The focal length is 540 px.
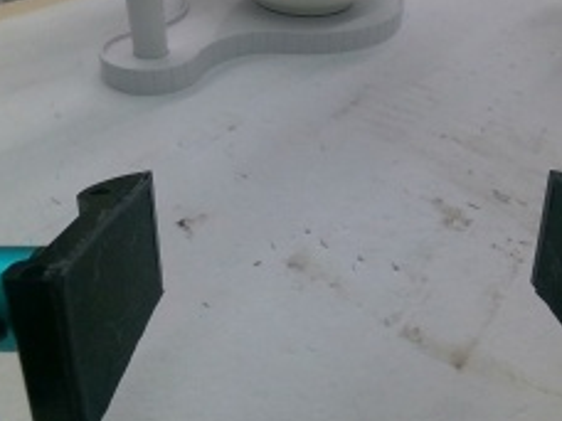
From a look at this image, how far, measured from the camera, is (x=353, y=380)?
0.175 metres

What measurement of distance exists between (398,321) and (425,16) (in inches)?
12.09

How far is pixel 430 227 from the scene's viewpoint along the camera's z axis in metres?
0.232

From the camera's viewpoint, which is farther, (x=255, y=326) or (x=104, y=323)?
(x=255, y=326)

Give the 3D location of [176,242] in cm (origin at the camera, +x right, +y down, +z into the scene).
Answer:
(-4.2, 1.3, 21.9)

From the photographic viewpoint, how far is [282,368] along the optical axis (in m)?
0.177

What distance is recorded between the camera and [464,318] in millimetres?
195

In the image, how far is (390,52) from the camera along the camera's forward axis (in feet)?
1.192

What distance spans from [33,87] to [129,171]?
103 millimetres

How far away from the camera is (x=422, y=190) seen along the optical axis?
250 millimetres

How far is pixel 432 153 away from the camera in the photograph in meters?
0.274

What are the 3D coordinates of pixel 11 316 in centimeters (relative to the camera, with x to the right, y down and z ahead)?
(-3.6, 1.4, 7.2)

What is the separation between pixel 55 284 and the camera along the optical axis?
0.070 m

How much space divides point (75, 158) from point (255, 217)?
9.5 centimetres

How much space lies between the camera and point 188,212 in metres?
0.232

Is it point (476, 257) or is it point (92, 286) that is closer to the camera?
point (92, 286)

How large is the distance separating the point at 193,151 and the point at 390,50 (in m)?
0.175

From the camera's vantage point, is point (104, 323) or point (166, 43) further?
point (166, 43)

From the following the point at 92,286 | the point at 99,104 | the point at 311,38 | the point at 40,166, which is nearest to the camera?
the point at 92,286

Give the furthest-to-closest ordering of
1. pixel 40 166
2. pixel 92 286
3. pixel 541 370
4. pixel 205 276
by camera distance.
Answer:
pixel 40 166 > pixel 205 276 > pixel 541 370 > pixel 92 286

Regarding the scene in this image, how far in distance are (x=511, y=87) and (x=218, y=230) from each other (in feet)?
0.730

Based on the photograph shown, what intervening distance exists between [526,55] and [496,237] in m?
0.206

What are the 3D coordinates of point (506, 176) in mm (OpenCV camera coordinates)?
(112, -17, 262)
